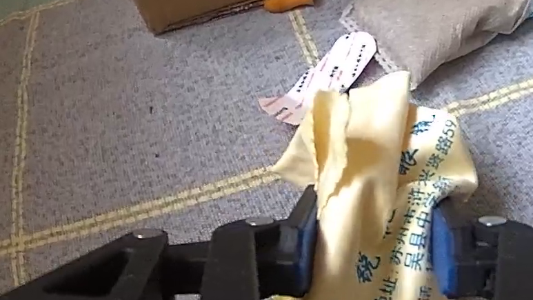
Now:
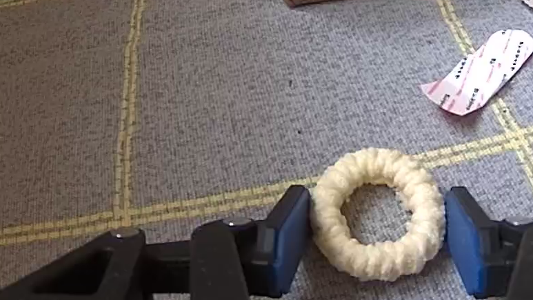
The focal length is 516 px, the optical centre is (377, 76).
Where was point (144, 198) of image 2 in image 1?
[34, 225]
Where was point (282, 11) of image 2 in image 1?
[148, 40]
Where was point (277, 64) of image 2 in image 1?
[141, 92]
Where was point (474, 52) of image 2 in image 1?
[317, 64]
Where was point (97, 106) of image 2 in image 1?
out of view
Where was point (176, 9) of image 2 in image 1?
[60, 45]
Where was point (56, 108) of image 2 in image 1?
out of view
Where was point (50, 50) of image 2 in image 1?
out of view
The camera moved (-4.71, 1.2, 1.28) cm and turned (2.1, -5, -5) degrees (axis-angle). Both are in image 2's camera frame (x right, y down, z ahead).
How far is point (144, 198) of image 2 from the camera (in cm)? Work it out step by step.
Match in image 1: (34, 225)
Lens distortion: too large to triangulate
Depth: about 16.8 cm
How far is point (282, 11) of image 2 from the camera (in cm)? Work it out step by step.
Match in image 1: (148, 40)
Lens distortion: too large to triangulate
Depth: about 23.4 cm
